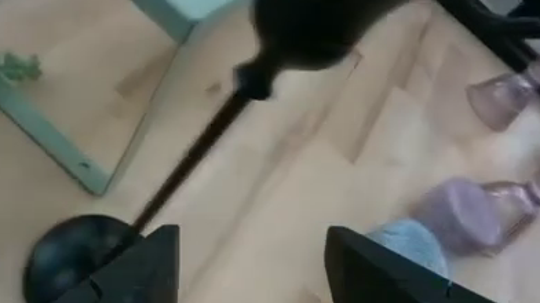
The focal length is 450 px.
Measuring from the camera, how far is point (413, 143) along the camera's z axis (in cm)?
44.0

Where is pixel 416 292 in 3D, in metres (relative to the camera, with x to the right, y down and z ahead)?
(0.023, 0.022, 0.073)

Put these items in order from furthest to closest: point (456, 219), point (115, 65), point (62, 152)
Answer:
point (456, 219), point (115, 65), point (62, 152)

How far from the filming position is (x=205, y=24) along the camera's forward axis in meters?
0.142

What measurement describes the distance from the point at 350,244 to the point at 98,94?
0.642 ft

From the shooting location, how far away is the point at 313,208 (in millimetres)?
302

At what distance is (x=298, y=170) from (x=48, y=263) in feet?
0.602

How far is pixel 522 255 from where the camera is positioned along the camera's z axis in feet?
1.480

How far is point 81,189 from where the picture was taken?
0.210 metres

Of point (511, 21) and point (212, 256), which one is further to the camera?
point (511, 21)

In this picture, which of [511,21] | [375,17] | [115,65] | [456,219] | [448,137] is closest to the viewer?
[375,17]

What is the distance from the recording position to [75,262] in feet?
0.623

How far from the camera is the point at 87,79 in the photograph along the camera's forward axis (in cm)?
24.7

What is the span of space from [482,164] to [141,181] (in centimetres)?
39.0

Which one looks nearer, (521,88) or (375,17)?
(375,17)

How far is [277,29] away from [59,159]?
164 mm

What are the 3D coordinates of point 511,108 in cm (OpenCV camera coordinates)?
(27.9, -5.0, 55.9)

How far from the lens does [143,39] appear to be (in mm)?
290

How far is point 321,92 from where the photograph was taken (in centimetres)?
39.9

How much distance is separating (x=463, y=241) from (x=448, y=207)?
0.029 m

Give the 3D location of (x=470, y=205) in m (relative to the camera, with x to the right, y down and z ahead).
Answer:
(0.156, 0.043, 0.371)

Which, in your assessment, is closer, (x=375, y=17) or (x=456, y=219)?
(x=375, y=17)

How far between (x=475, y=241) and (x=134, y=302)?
348mm
